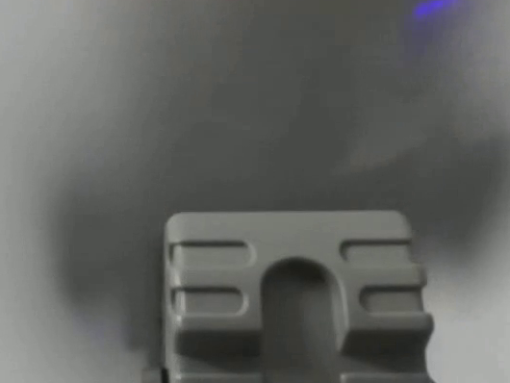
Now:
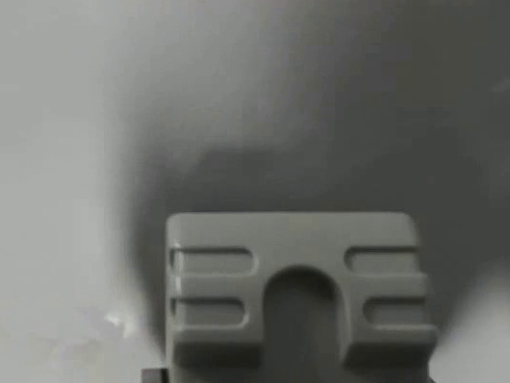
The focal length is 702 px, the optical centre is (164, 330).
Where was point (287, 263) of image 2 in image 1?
moved
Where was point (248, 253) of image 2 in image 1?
moved
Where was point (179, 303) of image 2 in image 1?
moved
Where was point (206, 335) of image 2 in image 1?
moved
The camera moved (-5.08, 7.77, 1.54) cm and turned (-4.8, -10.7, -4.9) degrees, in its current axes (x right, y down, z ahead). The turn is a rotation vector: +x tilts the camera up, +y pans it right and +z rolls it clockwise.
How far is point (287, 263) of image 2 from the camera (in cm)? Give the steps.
Match in image 1: it moved, so can't triangulate
Depth by eye ≈ 14.5 cm
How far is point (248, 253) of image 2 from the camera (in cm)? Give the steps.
Match in image 1: it moved, so can't triangulate
Depth by eye ≈ 14.7 cm
